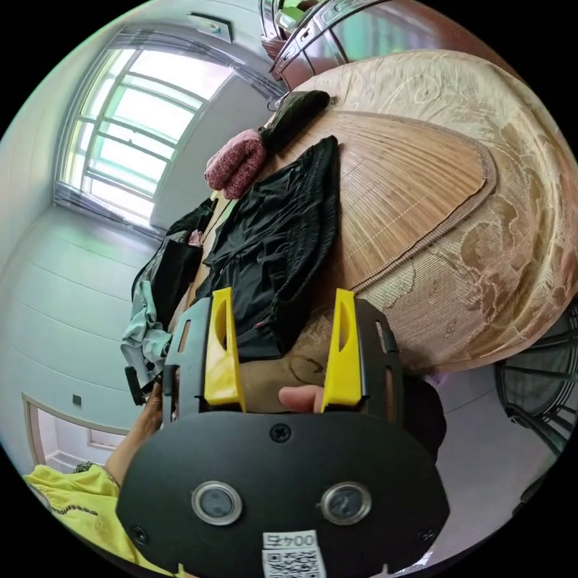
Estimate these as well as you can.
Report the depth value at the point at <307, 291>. Its depth is about 28.3 centimeters.
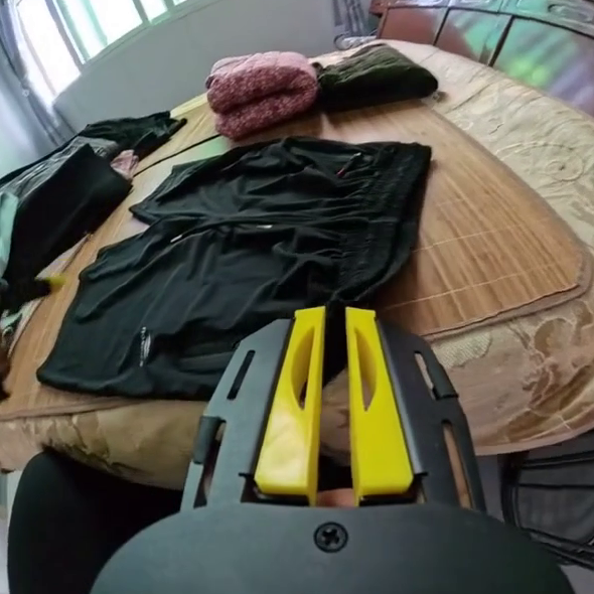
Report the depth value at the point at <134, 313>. Its depth is about 49.3 centimeters.
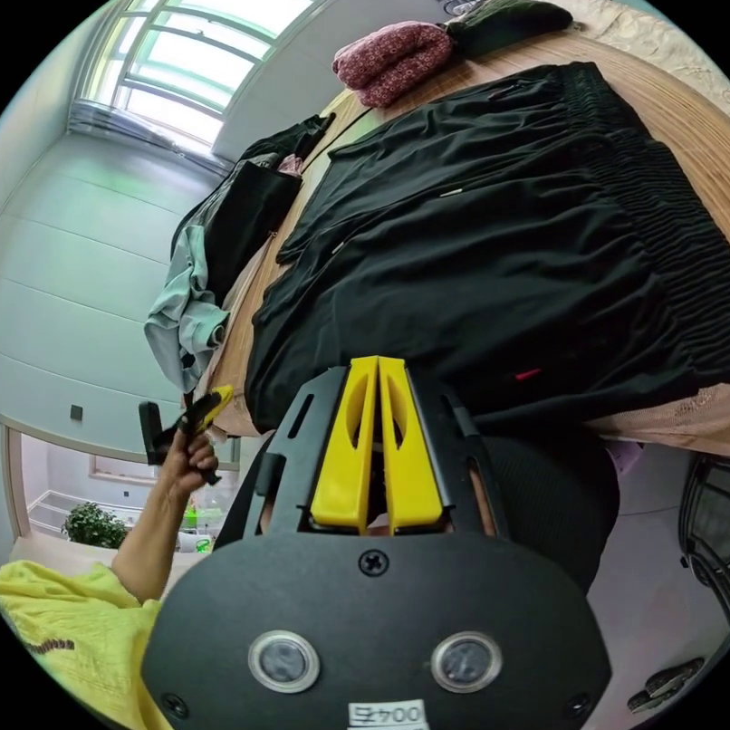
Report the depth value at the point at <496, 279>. Its depth is about 19.3 centimeters.
